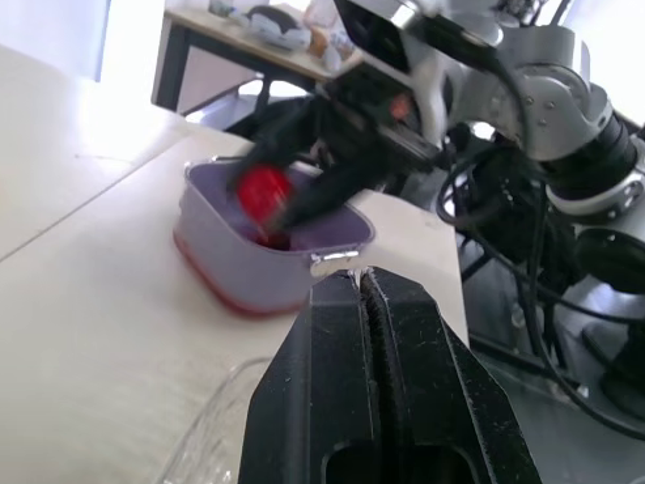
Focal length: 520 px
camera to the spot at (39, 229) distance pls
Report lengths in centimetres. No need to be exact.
Depth: 42cm.
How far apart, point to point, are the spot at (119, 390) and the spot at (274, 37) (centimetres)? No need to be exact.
About 113cm.
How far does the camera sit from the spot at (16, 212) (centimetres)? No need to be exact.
That's 43cm.
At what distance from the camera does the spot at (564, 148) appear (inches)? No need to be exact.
Roughly 12in from the viewpoint.
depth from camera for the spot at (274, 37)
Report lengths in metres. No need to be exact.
The depth is 1.27m.
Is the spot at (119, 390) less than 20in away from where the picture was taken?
Yes.
